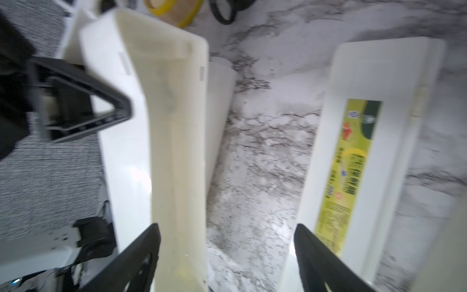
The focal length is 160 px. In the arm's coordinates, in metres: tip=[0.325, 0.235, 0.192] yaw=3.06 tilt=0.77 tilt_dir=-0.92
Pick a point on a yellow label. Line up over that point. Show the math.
Yellow label: pixel (360, 114)
Where the gripper would land: (295, 186)
Error right in the picture ≈ 0.083 m
Error up in the picture ≈ 0.092 m
Picture right, in the arm's axes = (cos(yaw), sin(yaw)) = (cos(3.06), sin(3.06)) = (-0.997, 0.082)
Picture up, in the arm's axes = (-sin(yaw), cos(yaw)) = (-0.082, -0.997)
Move = error right * picture right + error up * picture up = 0.083 * (-0.997, 0.082) + 0.092 * (-0.082, -0.997) = (-0.090, -0.085) m
Goal = tip + move = (0.325, 0.235) + (-0.090, -0.085) = (0.235, 0.150) m
Distance to move = sqrt((-0.090)^2 + (-0.085)^2) = 0.124 m
Already lined up (within 0.02 m)? 0.124 >= 0.02, so no
